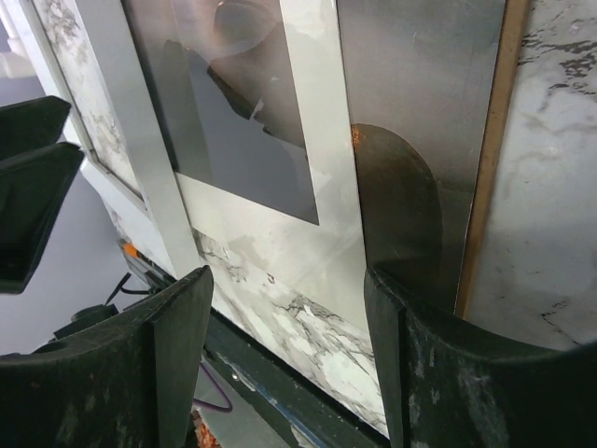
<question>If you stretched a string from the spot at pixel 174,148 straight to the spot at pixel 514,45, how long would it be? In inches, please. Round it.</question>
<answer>The real-world distance between the spot at pixel 174,148 and the spot at pixel 514,45 is approximately 9 inches.</answer>
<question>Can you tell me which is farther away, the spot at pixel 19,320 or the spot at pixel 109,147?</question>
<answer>Between the spot at pixel 19,320 and the spot at pixel 109,147, the greater distance from the camera belongs to the spot at pixel 19,320.</answer>
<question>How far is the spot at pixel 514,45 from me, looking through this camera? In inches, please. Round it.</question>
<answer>The distance from the camera to the spot at pixel 514,45 is 3 inches.</answer>
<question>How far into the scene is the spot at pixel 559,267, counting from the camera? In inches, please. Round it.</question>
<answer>In camera coordinates, the spot at pixel 559,267 has a depth of 4 inches.</answer>
